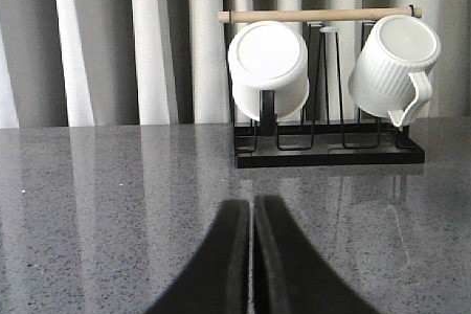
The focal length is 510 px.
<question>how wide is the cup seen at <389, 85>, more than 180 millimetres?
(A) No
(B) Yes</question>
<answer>A</answer>
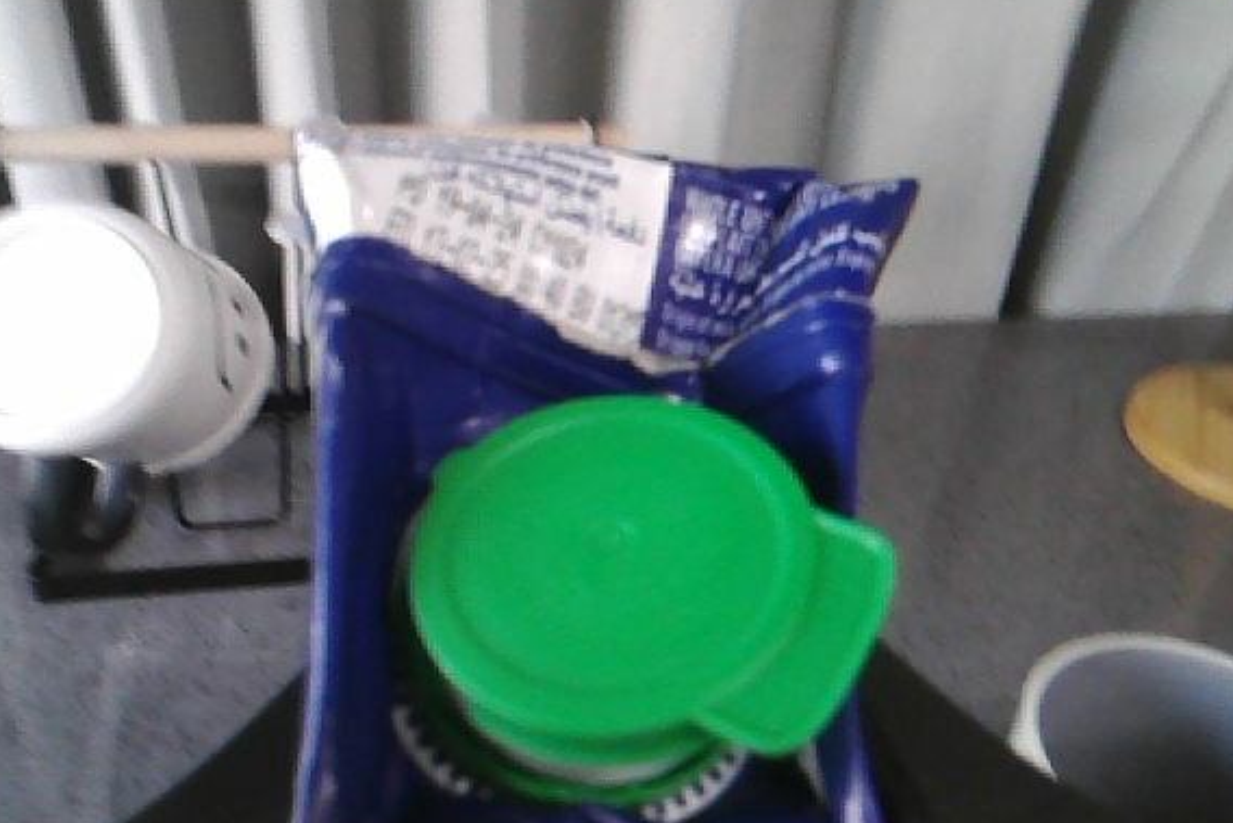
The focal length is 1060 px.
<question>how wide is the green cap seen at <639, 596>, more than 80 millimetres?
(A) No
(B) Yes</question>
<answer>A</answer>
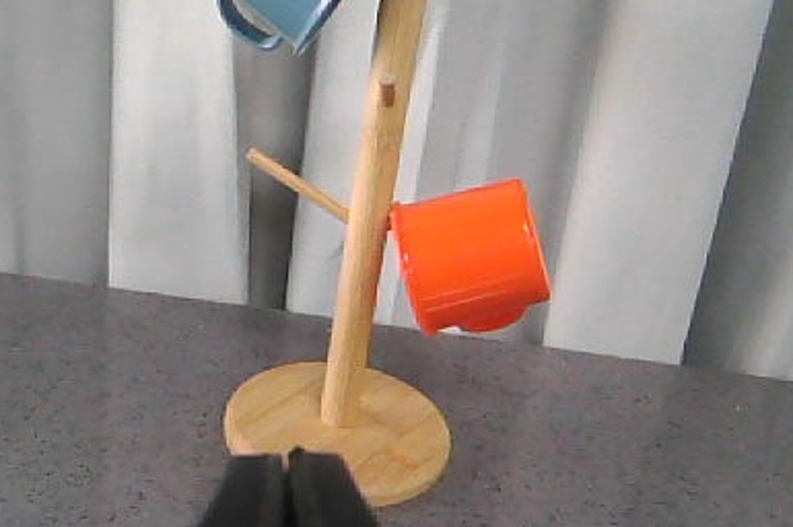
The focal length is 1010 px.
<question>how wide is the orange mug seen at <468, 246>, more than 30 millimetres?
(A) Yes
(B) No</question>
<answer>A</answer>
